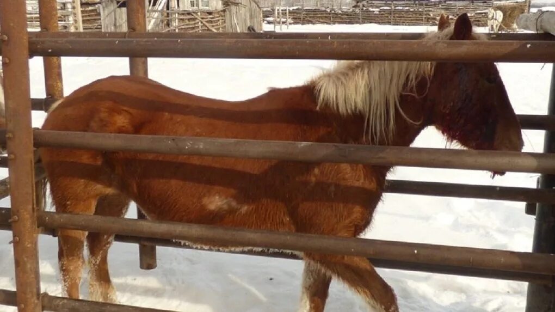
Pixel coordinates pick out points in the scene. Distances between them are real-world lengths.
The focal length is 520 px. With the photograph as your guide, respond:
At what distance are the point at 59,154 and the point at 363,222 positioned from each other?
1722mm

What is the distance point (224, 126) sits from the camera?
109 inches

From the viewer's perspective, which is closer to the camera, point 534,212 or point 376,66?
point 376,66

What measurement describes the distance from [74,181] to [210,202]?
31.5 inches

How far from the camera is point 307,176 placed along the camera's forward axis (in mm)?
2631

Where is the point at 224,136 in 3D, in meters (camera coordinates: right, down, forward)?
(-0.27, -0.10, 2.71)

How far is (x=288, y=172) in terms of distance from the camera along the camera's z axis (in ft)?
8.72

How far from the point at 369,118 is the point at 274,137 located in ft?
1.62

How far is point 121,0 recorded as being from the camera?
19.1 meters

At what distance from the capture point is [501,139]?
8.00 feet

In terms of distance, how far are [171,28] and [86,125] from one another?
16.8m

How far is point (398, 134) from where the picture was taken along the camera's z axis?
270 centimetres

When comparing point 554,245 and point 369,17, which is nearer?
point 554,245

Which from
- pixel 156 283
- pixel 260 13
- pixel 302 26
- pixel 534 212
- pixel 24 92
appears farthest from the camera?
pixel 302 26

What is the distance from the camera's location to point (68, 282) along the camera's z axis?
316 centimetres

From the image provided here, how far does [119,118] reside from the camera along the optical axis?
284 centimetres

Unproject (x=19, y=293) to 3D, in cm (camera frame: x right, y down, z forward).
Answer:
(-110, 59, 222)

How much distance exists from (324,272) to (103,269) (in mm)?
1691

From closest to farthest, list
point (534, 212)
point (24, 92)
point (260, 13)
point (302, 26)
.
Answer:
point (24, 92) < point (534, 212) < point (260, 13) < point (302, 26)

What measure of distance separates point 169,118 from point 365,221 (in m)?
1.18

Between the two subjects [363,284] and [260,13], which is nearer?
[363,284]

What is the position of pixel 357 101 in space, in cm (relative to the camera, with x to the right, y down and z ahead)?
(40, -28, 264)

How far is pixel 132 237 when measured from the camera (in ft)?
12.3
